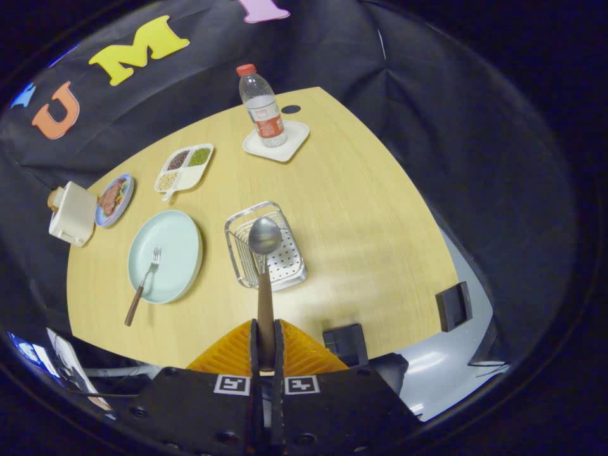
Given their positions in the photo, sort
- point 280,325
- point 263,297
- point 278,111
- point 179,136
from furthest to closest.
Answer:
point 179,136
point 278,111
point 263,297
point 280,325

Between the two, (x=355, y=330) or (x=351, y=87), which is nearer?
(x=355, y=330)

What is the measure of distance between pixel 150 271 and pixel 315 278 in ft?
1.049

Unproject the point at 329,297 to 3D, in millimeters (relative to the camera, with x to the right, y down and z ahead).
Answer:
(38, 111, 270)

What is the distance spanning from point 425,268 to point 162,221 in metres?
0.498

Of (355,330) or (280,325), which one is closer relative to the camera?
(280,325)

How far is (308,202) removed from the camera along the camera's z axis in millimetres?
343

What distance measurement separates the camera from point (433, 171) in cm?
72.5

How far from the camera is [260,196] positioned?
36.3 cm

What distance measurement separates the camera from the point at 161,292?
0.293 meters

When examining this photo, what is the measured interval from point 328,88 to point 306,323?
2.979ft

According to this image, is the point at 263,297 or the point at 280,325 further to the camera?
the point at 263,297

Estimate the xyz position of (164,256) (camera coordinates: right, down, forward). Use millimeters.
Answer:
(-271, 65, 328)

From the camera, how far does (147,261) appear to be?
327 millimetres

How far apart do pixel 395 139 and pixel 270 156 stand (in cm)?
73.9

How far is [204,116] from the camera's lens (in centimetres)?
62.5

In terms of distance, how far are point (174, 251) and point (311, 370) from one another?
36.1 centimetres

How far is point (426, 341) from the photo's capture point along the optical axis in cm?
37.6

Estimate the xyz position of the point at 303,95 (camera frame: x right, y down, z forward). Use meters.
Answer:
(0.019, -0.481, 0.518)

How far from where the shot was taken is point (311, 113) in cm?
46.2

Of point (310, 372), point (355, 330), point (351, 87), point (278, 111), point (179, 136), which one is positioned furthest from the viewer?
point (351, 87)

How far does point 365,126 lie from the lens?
0.414m

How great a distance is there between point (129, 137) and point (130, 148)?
0.217ft
